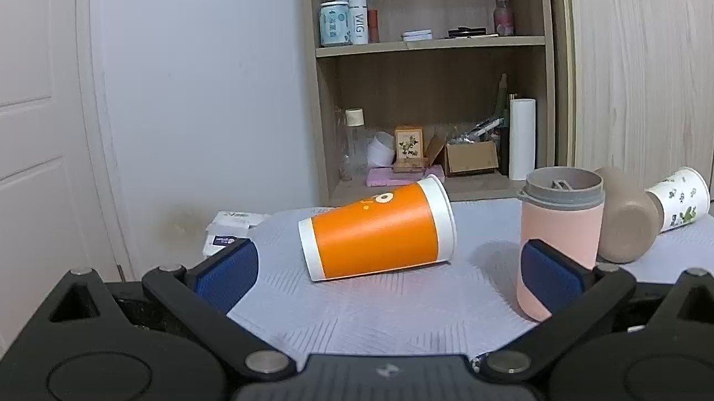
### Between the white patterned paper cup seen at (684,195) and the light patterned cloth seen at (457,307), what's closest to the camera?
light patterned cloth

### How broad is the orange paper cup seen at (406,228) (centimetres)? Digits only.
6.8

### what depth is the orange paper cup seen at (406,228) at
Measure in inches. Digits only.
14.0

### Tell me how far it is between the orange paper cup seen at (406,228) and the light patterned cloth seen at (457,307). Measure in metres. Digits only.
0.083

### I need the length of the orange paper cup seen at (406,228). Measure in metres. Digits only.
0.134

